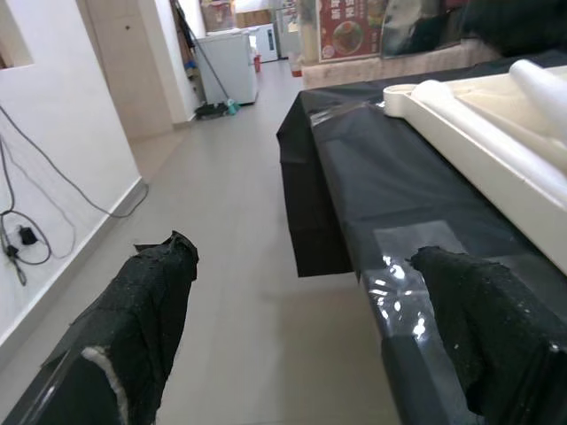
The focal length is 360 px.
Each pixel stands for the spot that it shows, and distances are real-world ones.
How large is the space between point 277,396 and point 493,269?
37.03 inches

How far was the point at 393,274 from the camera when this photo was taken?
22.9cm

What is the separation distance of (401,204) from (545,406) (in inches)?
9.74

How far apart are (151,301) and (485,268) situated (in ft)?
0.231

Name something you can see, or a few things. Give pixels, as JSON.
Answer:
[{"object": "white appliance", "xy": [229, 66]}]

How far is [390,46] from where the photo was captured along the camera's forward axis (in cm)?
100.4

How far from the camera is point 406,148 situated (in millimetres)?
385

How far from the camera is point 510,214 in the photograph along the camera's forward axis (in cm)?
24.6

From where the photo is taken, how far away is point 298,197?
846 millimetres

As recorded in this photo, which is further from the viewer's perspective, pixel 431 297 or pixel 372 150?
pixel 372 150

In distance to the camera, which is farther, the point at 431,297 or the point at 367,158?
the point at 367,158

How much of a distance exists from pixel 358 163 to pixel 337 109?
0.611 feet

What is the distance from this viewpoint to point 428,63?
3.349 feet

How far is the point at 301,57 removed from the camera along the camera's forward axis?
109.8cm

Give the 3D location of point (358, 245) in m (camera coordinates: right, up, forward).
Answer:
(0.052, -0.022, 0.261)

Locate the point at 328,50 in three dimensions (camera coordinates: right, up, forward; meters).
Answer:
(0.119, 0.479, 1.042)

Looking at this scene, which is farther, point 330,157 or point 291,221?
point 291,221

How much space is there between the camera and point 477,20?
2.805 ft
